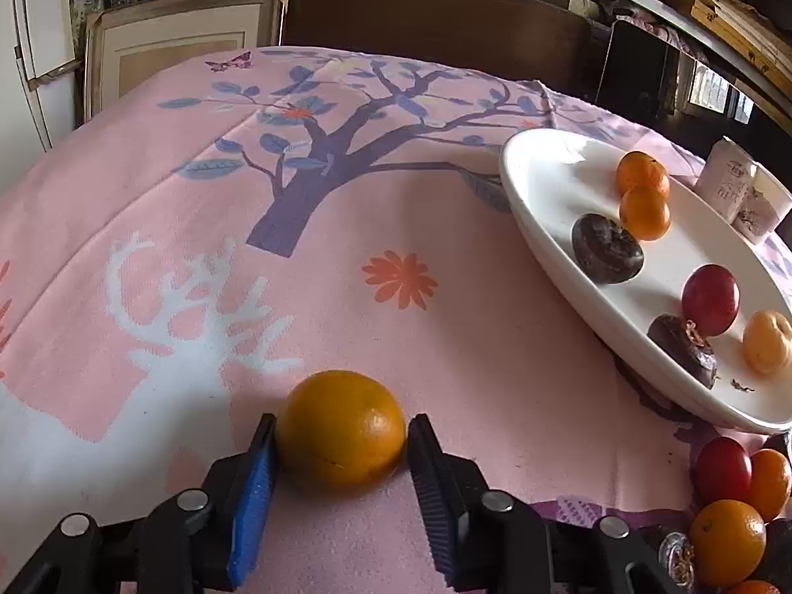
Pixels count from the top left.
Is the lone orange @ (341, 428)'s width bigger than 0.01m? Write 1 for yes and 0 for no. 1
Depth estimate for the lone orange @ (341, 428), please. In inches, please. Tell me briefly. The range from the camera to the lone orange @ (341, 428) is 3.8in.
